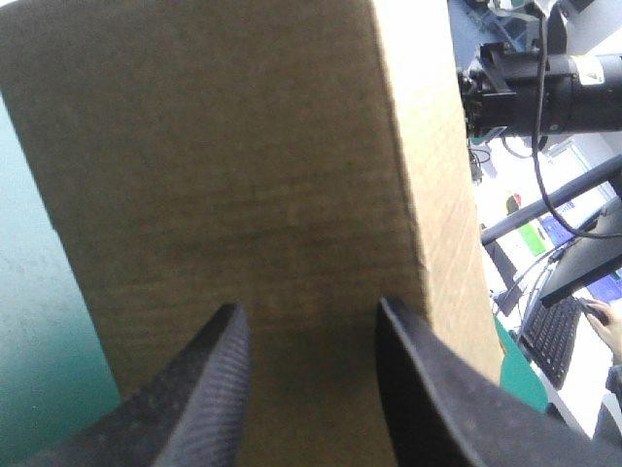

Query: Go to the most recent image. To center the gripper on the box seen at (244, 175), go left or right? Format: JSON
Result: {"value": "left"}
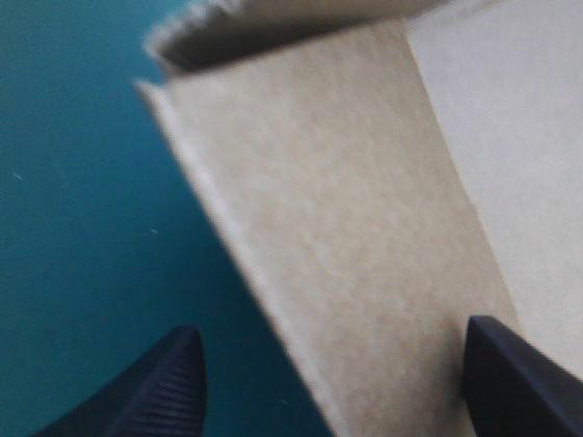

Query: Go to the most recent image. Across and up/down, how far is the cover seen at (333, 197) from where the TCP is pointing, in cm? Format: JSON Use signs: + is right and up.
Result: {"right_cm": -0.1, "up_cm": 4.3}
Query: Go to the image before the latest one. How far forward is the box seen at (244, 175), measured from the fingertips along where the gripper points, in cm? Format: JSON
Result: {"value_cm": 1.1}
